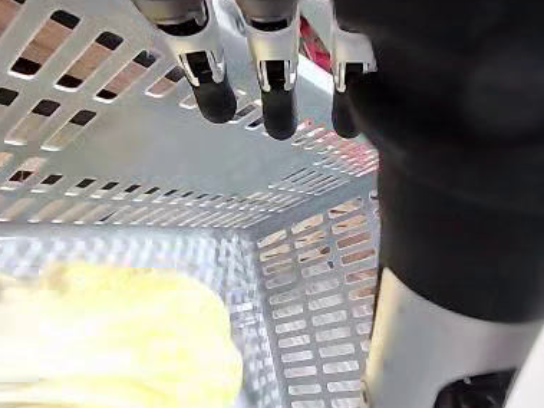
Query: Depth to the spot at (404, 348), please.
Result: About 3.0 inches.
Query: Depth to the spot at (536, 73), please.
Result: About 1.9 inches.
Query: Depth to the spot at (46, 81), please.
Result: About 7.4 inches.
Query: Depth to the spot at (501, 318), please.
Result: About 2.6 inches.
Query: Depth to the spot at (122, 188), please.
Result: About 11.7 inches.
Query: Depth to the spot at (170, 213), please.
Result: About 14.4 inches.
